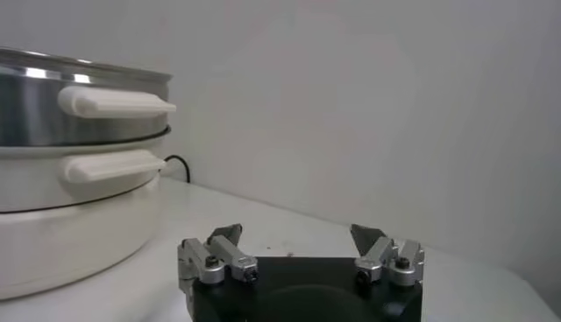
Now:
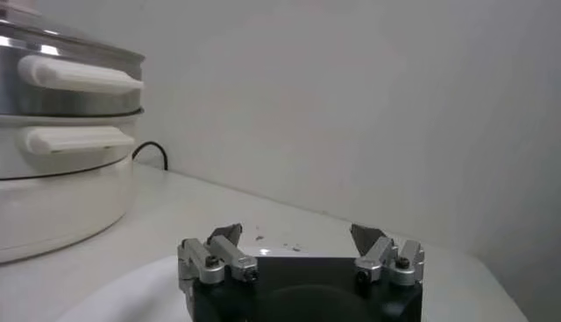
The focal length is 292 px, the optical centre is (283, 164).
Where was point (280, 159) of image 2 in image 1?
[305, 171]
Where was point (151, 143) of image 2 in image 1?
[174, 157]
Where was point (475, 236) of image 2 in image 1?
[513, 248]
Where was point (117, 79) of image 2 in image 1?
[150, 103]
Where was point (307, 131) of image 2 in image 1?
[332, 142]
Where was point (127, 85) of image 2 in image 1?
[159, 109]
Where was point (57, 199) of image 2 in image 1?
[93, 226]
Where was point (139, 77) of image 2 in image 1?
[167, 96]
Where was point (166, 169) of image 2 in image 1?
[188, 181]
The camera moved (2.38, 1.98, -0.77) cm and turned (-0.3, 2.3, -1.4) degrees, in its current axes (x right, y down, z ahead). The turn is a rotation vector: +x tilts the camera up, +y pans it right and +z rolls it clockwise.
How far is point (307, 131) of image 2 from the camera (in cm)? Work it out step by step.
Same point in image 1: (332, 142)
Lens distortion: small
With the camera's turn undone = (332, 142) rotated by (0.3, -2.3, 1.4) degrees = (321, 142)
Disparity in x = 321 - 307 = 14 px
Pixels from centre = 321 - 283 = 38 px
Depth = (focal length * move right - pixels from centre * move ahead) / disparity = (292 * 2.38 - 38 * (-0.77)) / 14 = (694.96 - (-29.26)) / 14 = 724.22 / 14 = 51.7 cm
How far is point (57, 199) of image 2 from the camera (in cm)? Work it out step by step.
Same point in image 1: (93, 226)
Lens distortion: small
With the camera's turn undone = (93, 226) rotated by (0.3, -2.3, 1.4) degrees = (75, 221)
Disparity in y = 221 - 199 = 22 px
Pixels from centre = 221 - 164 = 57 px
Depth = (focal length * move down - pixels from centre * move ahead) / disparity = (292 * 1.98 - 57 * (-0.77)) / 22 = (578.16 - (-43.89)) / 22 = 622.05 / 22 = 28.3 cm
